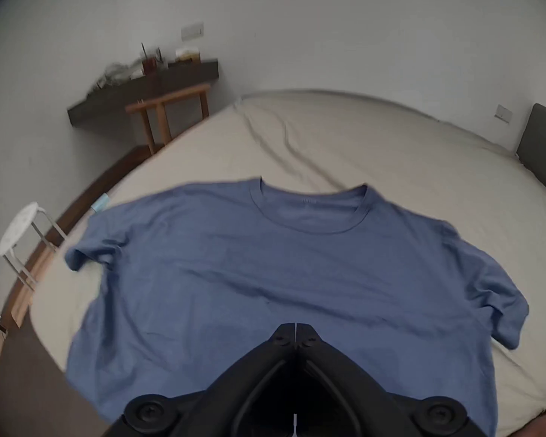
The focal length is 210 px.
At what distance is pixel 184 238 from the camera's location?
28.6cm

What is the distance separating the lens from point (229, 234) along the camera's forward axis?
0.943 feet

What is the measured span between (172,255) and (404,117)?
42.24 inches

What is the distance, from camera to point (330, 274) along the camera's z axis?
232mm

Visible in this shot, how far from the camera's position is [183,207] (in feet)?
1.109

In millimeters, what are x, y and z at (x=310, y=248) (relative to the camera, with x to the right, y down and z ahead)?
(46, 38, 262)

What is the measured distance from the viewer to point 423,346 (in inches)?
6.11

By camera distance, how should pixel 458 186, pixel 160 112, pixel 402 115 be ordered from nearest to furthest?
pixel 458 186
pixel 160 112
pixel 402 115

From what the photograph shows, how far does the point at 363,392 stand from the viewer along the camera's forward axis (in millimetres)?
47

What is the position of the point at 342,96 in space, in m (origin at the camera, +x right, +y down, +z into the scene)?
(0.380, -0.720, 1.069)

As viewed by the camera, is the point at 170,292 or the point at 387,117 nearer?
the point at 170,292

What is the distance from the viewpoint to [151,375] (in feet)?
0.493

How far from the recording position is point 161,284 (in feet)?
0.757

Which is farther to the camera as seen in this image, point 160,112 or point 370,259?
point 160,112

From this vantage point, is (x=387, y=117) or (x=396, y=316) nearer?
(x=396, y=316)

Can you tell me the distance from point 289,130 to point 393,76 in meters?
0.972

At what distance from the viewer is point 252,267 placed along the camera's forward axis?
0.808 ft

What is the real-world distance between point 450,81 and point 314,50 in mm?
872

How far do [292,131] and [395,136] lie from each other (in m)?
0.344

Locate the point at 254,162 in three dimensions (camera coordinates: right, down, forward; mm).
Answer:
(-39, -116, 434)

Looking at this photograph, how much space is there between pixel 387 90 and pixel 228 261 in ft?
4.469

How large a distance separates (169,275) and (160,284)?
0.017 metres

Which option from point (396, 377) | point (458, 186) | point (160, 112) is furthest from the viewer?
point (160, 112)
